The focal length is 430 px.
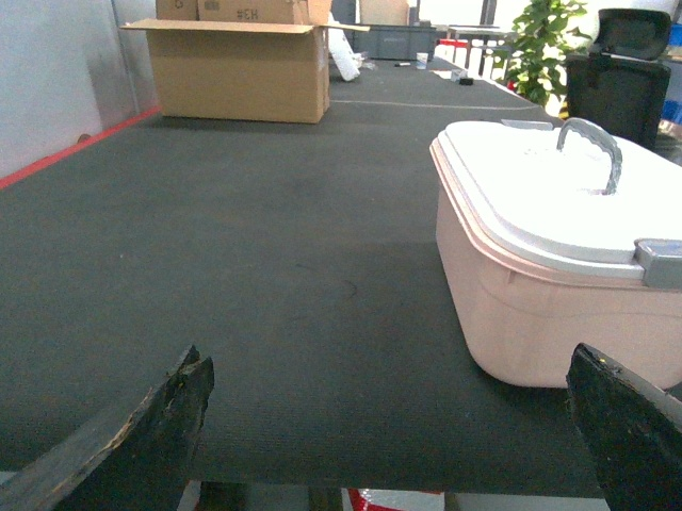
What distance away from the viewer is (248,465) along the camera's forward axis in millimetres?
330

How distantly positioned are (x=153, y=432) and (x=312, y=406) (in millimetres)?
298

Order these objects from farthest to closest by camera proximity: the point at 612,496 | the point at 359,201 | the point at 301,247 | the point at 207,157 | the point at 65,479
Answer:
the point at 207,157, the point at 359,201, the point at 301,247, the point at 612,496, the point at 65,479

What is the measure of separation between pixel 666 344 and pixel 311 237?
1.402 ft

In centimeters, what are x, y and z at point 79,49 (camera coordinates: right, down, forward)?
(-63.1, -50.2, 99.0)

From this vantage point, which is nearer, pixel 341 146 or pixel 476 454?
pixel 476 454

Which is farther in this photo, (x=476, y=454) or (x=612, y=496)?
(x=476, y=454)

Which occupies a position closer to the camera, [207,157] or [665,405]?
[665,405]

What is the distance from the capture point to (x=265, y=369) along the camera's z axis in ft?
1.295

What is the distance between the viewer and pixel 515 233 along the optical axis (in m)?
0.293

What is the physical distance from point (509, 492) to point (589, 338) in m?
0.134

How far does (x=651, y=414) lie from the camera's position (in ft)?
0.246

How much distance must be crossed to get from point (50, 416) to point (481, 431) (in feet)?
1.150

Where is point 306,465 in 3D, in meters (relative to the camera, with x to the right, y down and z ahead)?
(-0.035, 0.155, 0.330)

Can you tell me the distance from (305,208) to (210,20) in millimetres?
734

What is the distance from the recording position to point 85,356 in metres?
0.403

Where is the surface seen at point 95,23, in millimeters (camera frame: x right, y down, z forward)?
(-624, -590, 1041)

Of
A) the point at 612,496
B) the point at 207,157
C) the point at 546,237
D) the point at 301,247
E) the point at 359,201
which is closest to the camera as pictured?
the point at 612,496

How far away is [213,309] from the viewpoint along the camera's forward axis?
46.8cm

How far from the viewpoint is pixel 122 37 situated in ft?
3.762

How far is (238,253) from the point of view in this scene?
0.571 m

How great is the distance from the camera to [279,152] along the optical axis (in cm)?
95.9

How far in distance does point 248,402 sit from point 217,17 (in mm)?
1089
